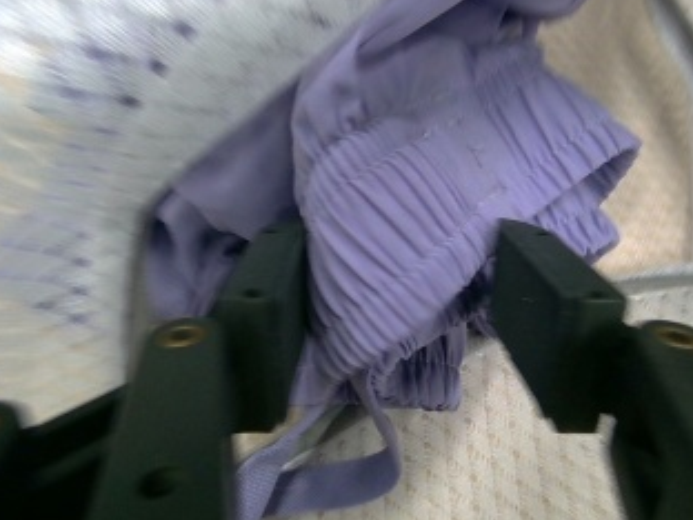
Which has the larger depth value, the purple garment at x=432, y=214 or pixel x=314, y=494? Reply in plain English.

Pixel x=314, y=494, it's more distant.

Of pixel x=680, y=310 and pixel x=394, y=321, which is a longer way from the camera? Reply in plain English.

I'd go with pixel x=680, y=310.

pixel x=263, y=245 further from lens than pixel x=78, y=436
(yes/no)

yes

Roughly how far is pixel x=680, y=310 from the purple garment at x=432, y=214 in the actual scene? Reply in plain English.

Roughly 4.7 inches.

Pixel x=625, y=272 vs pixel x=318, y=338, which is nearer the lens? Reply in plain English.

Pixel x=318, y=338.

